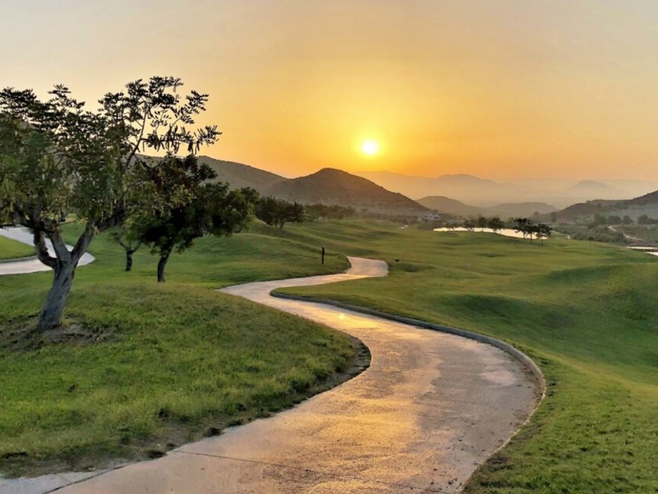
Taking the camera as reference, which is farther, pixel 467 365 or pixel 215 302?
pixel 215 302

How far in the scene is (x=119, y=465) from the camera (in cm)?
806

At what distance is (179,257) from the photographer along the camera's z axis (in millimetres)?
54183

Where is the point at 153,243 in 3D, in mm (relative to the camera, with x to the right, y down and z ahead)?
(-10820, -211, 31618)

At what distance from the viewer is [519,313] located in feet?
102

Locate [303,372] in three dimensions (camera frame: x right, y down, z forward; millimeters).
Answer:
(-676, 3362, 13610)

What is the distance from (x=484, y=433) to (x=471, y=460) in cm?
161

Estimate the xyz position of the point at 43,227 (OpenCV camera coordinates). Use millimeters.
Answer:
(-8729, -610, 15827)

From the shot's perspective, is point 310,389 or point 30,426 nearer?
point 30,426

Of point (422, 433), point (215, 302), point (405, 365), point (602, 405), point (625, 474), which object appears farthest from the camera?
point (215, 302)

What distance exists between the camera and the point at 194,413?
33.5 feet

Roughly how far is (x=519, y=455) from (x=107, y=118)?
14562 millimetres

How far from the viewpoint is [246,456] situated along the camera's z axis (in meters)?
8.55

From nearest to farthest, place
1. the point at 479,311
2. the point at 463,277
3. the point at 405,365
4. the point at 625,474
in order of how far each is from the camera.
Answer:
the point at 625,474
the point at 405,365
the point at 479,311
the point at 463,277

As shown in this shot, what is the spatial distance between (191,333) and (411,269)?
39.1 m

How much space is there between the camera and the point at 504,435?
9.96 metres

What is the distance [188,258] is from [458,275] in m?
28.0

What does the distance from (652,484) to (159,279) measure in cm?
2906

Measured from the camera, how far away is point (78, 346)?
576 inches

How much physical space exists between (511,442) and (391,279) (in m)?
32.4

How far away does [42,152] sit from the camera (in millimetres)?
14978

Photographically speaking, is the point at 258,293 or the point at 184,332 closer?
the point at 184,332

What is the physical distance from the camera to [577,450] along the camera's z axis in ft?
28.9
